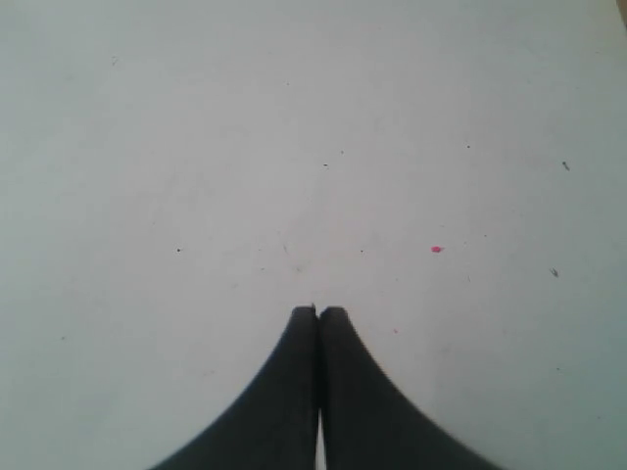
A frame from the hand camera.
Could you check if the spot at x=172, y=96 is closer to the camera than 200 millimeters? nope
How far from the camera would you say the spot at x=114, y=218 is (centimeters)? about 30.8 centimeters
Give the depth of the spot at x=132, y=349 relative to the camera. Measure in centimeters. about 24.4 centimeters
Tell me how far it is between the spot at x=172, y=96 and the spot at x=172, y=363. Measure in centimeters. about 23.3 centimeters
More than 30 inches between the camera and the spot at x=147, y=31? nope
